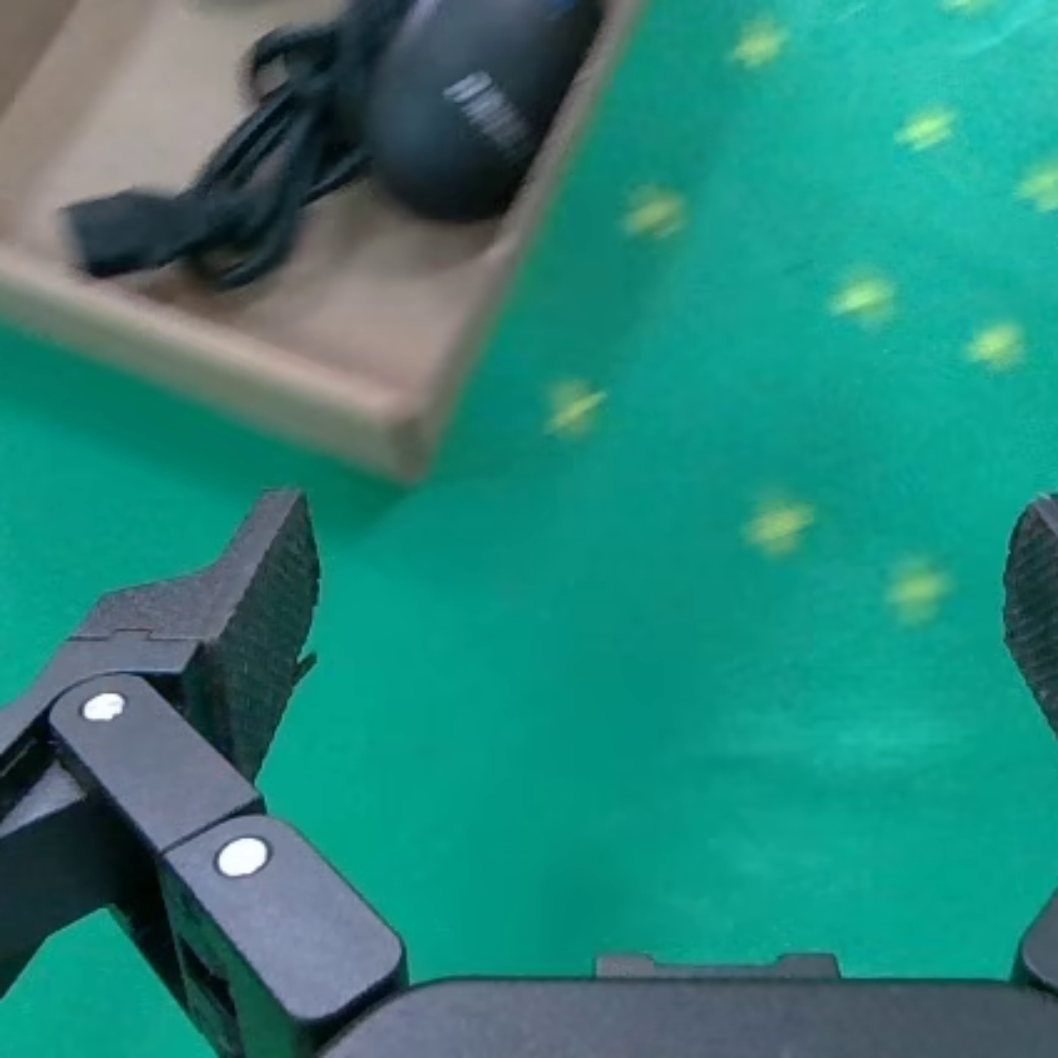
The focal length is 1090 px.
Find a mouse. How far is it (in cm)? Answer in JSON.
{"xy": [487, 48], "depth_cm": 28.8}
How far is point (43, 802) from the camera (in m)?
0.10
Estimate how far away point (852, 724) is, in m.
0.30
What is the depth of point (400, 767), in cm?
29.6
